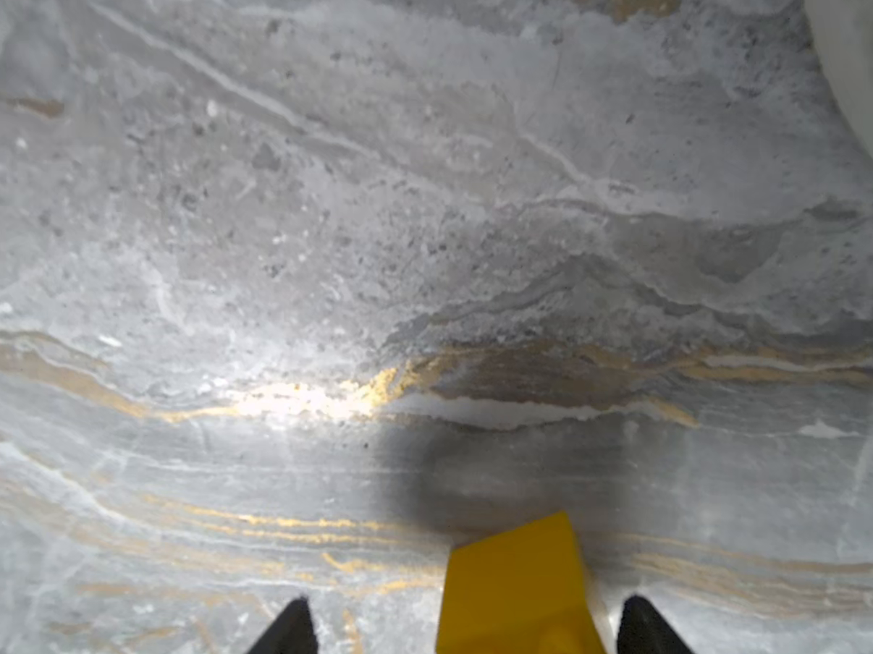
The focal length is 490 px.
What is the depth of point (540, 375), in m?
0.11
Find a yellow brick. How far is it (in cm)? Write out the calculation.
Position in the image: (518, 641)
Edge pixels: (436, 638), (586, 595)
Span in the image = √((586 − 436)² + (638 − 595)²) = 156 px
Actual span ≈ 3.2 cm
Distance = focal length × actual span ÷ span in the image = 490 × 3.2 ÷ 156 = 10.1 cm
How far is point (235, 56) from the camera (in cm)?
9.9
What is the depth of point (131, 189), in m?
0.11
